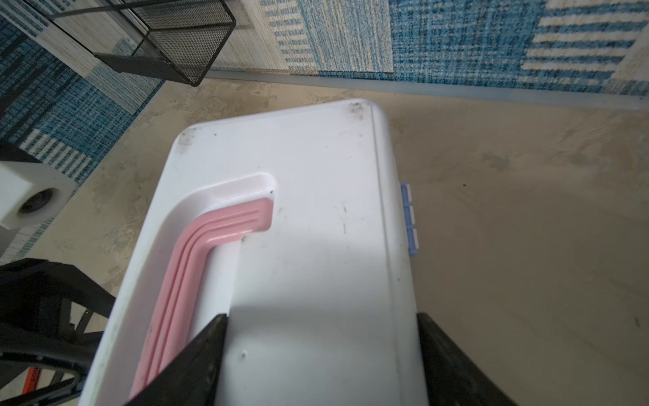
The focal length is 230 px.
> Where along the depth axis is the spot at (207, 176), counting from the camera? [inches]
4.9 in
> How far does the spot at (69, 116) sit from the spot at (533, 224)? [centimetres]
84.8 cm
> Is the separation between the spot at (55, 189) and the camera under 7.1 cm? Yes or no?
No
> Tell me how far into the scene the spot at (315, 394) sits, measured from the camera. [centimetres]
7.3 cm
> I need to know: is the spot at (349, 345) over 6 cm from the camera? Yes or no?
Yes
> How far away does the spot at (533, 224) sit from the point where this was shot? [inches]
7.2 in
